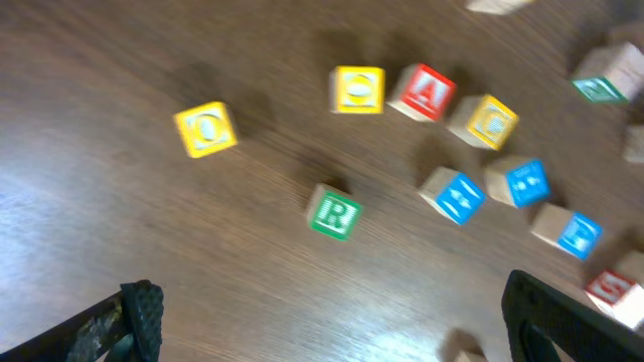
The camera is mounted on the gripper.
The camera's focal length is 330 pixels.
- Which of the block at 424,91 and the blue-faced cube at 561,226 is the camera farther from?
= blue-faced cube
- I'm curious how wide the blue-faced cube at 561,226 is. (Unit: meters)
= 0.031
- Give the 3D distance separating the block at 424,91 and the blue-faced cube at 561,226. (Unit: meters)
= 0.168
